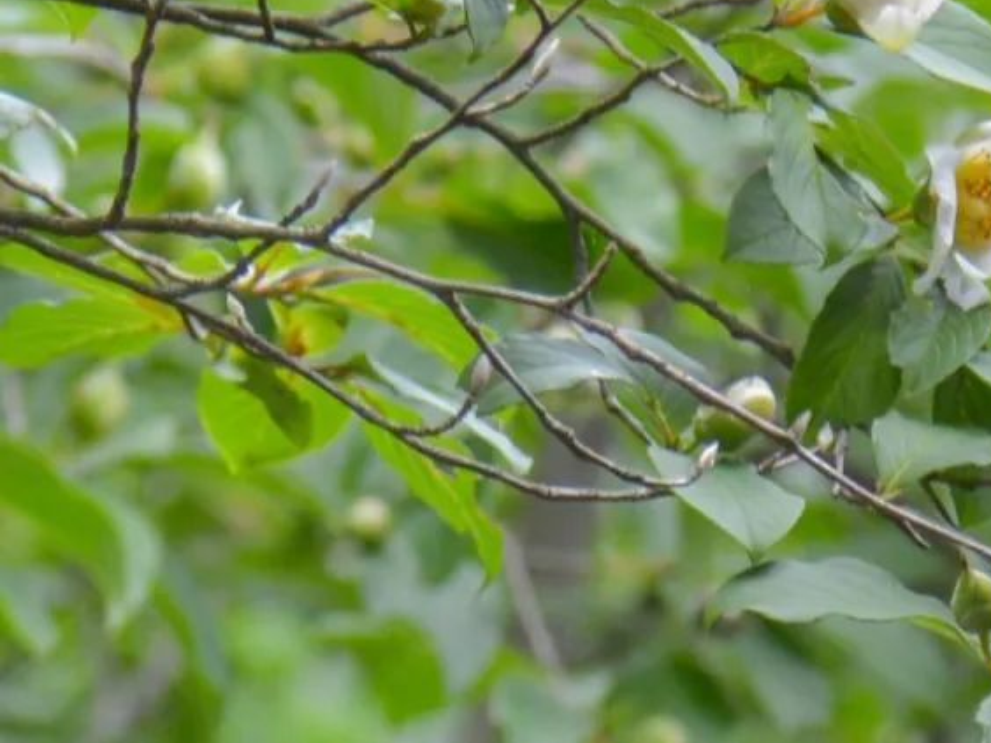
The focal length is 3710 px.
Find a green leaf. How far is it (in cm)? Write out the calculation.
Pixel: (828, 594)
Endpoints: (721, 589), (947, 606)
Apparent size = sqrt((947 - 721)^2 + (606 - 589)^2) = 227 px
Real size ≈ 4.6 cm
Distance from the camera = focal length * real size / apparent size = 3710 * 4.6 / 227 = 75.2 cm
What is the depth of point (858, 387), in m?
0.769
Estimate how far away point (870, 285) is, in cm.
77.5
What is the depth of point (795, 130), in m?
0.757
